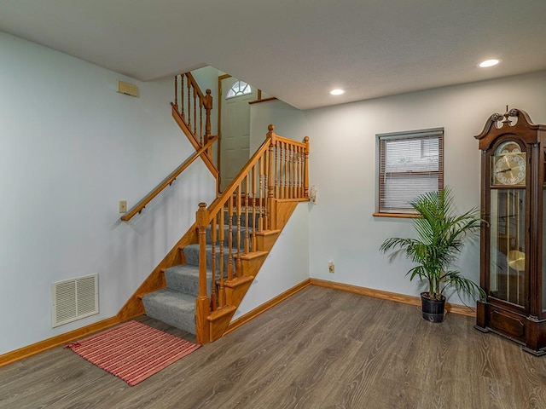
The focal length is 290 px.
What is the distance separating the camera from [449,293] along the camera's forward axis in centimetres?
319

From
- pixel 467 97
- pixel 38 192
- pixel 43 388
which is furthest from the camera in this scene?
pixel 467 97

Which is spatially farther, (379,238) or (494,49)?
(379,238)

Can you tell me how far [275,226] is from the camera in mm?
3379

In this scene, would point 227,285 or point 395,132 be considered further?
point 395,132

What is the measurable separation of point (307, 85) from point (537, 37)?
1859 mm

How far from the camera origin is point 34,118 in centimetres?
230

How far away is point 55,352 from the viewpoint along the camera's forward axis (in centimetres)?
233

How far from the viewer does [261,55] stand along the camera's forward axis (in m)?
2.46

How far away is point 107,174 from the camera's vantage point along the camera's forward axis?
2.78m

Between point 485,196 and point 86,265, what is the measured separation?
12.4 feet

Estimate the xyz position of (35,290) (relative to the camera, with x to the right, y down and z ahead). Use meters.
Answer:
(-1.90, 0.69, 2.32)

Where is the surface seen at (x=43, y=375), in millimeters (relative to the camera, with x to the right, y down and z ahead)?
(-1613, 1204, 2045)

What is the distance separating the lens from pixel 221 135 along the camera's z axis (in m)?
5.08

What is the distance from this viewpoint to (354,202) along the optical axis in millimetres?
3744

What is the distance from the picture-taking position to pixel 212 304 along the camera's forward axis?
2615 mm

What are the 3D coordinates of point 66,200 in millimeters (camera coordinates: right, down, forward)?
(-1775, -33, 2492)

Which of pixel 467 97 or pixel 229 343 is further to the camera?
pixel 467 97

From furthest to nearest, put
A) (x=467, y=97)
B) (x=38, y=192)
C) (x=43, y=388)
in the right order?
1. (x=467, y=97)
2. (x=38, y=192)
3. (x=43, y=388)

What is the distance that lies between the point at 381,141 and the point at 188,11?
2.64 metres

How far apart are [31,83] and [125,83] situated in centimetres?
80

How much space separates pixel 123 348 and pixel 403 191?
10.9 ft

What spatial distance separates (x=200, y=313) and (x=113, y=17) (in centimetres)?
228
